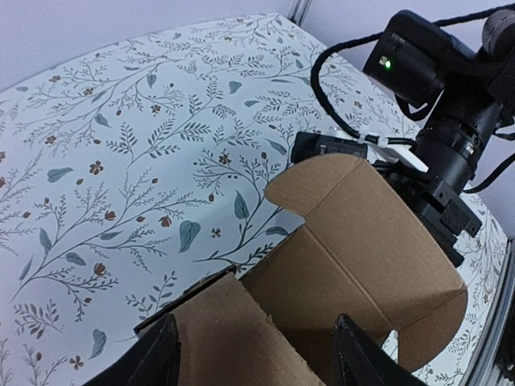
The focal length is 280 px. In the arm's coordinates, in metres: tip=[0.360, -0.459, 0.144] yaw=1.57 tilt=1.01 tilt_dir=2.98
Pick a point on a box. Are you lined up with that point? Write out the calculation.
Box: pixel (364, 260)
Where the gripper would land, going straight down: (216, 337)
Offset right in the image ≈ 0.064 m
Offset up in the image ≈ 0.035 m
Image right, in the arm's axes = (cos(yaw), sin(yaw)) = (cos(1.57), sin(1.57)) = (0.001, 1.000)
Image up, in the arm's axes = (-sin(yaw), cos(yaw)) = (-1.000, 0.001)
Move = offset right * image right + offset up * image up = 0.064 * (0.001, 1.000) + 0.035 * (-1.000, 0.001) = (-0.035, 0.064) m
Goal = tip + move = (0.360, -0.459) + (-0.035, 0.064) = (0.325, -0.395) m
Distance to move = sqrt((-0.035)^2 + 0.064^2) = 0.073 m
Lined up (within 0.02 m)? 0.073 >= 0.02, so no
